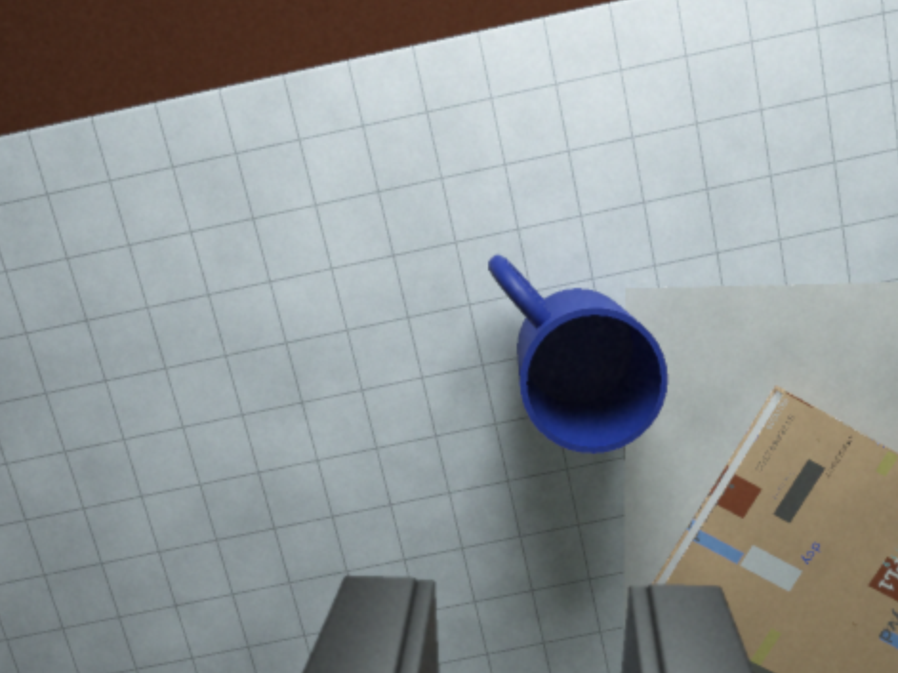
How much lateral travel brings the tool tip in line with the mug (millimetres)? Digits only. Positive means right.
+25
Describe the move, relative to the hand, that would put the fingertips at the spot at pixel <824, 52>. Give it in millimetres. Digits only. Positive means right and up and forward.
+145, +30, +392
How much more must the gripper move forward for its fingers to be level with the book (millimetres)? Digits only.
301
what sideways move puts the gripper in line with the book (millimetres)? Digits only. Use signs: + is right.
+190
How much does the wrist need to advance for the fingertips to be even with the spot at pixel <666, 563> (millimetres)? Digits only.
313
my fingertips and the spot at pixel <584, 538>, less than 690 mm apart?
yes
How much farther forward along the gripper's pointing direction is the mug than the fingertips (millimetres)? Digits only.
339
